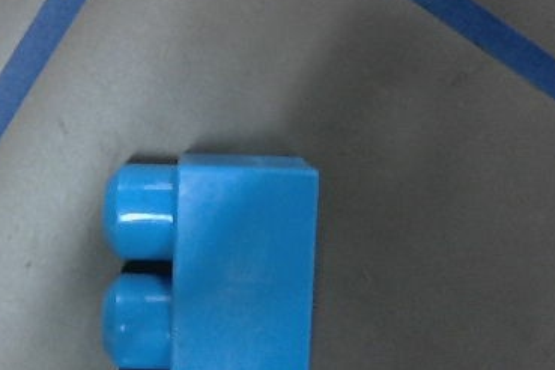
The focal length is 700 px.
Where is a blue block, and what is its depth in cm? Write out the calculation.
Pixel: (220, 327)
Opposite edges: (104, 326), (309, 334)
Apparent size = √((309 - 104)² + (334 - 326)²) = 205 px
Actual size ≈ 5.6 cm
Distance = focal length × actual size / apparent size = 700 × 5.6 / 205 = 19.1 cm
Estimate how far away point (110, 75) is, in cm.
20.9
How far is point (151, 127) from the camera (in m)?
0.210
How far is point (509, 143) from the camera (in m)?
0.210
